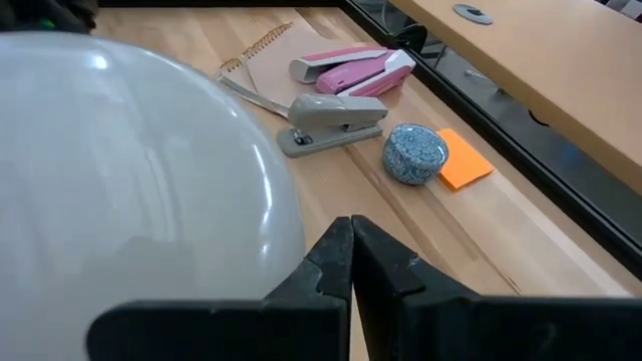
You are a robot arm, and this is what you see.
[request] I'd like the real length of the grey stapler at (333, 120), please. Give it in inches.
[reply] 4.5 in
[request] Which lies at the greater depth: the spiral notepad or the grey stapler at (333, 120)?
[reply] The spiral notepad
[request] Could you estimate how far the orange sticky note is from the camera? Give it in inches.
[reply] 14.3 in
